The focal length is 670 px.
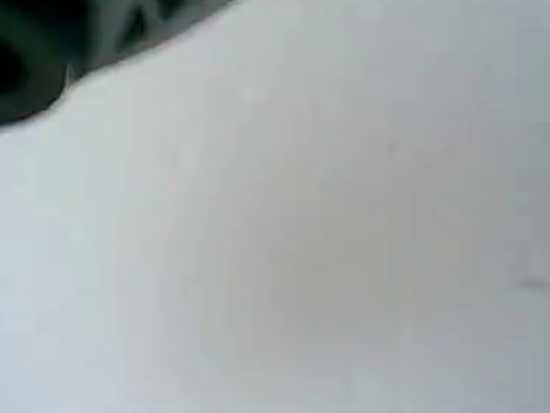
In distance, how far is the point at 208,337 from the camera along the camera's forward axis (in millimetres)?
222

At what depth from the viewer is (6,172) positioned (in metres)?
0.221

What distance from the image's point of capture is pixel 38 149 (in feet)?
0.732

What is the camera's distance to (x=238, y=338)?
22.3cm
